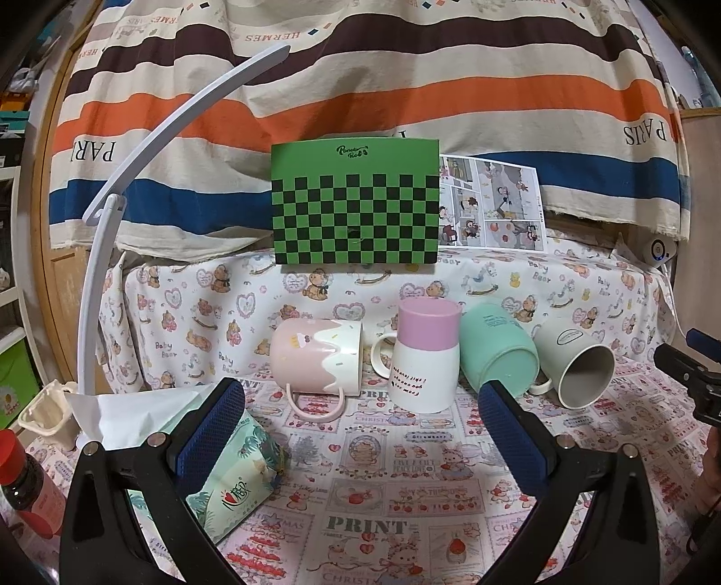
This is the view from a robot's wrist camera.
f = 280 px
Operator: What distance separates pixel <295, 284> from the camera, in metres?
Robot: 0.309
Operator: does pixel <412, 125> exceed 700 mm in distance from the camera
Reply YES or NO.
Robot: NO.
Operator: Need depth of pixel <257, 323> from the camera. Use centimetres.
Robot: 32.3
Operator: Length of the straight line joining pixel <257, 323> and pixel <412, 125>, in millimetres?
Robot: 379
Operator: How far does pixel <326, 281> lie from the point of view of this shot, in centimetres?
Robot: 30.8
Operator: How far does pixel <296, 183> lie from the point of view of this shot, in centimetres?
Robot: 26.1
